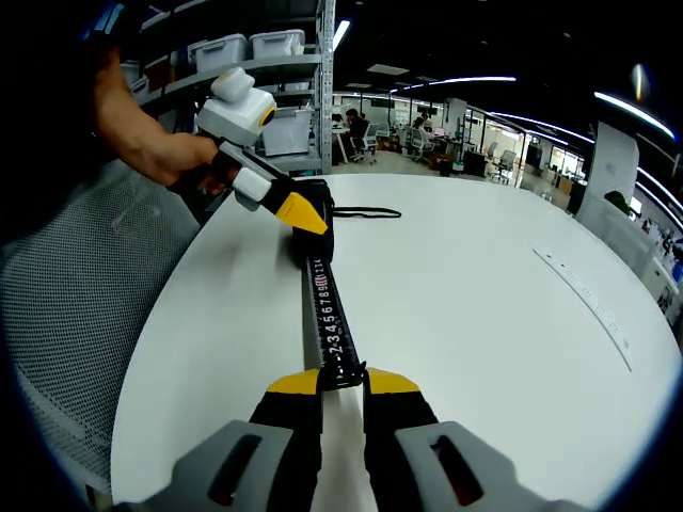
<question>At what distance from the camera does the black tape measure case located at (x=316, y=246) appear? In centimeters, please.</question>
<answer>About 23.0 cm.</answer>
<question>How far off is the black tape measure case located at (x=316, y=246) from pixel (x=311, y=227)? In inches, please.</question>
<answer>About 0.9 in.</answer>
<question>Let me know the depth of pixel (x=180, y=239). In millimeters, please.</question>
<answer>About 304 mm.</answer>
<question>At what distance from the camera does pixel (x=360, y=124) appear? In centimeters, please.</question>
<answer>About 376.3 cm.</answer>
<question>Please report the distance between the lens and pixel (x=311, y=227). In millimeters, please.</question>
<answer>About 219 mm.</answer>
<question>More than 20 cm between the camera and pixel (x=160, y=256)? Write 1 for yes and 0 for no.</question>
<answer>1</answer>
